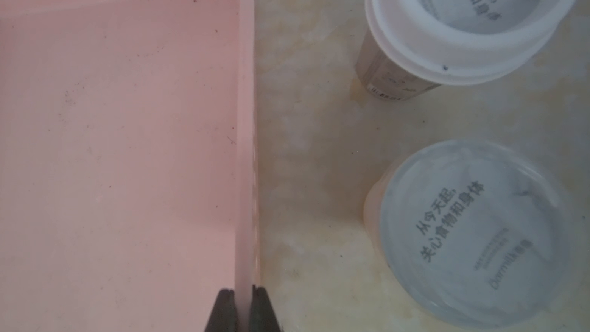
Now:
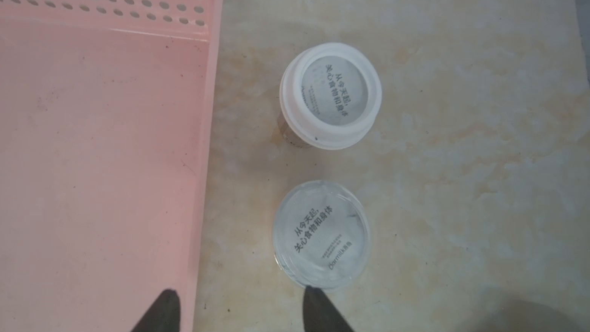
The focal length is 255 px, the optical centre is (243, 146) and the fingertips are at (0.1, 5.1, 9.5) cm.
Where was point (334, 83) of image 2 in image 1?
out of view
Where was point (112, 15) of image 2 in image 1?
out of view
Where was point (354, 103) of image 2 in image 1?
out of view
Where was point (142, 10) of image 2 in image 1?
out of view
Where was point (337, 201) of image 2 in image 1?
[492, 172]
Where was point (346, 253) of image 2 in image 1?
[522, 259]
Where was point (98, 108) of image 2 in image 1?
[126, 91]
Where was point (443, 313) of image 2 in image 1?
out of view
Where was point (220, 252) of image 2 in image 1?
[294, 257]
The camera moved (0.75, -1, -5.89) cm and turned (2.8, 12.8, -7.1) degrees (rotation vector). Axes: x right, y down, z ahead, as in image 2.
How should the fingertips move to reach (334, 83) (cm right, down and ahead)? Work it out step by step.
Match in image 1: out of view, so can't triangulate
Depth by eye ≈ 18.9 cm
Right of the camera ≈ 6.8 cm
Down from the camera ≈ -4.4 cm
Offset = (right, down, depth) - fingertips = (6.8, -4.4, 18.9) - (0.1, 5.1, 9.5) = (6.7, -9.5, 9.4) cm
Would closing now pinch that exact spot? no
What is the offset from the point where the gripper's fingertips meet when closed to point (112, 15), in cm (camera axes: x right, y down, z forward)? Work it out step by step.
Match in image 1: out of view, so can't triangulate
Depth by eye ≈ 23.1 cm
Right of the camera ≈ -11.9 cm
Down from the camera ≈ -11.1 cm
Offset = (right, down, depth) - fingertips = (-11.9, -11.1, 23.1) - (0.1, 5.1, 9.5) = (-12.0, -16.2, 13.6) cm
Would closing now pinch that exact spot? no
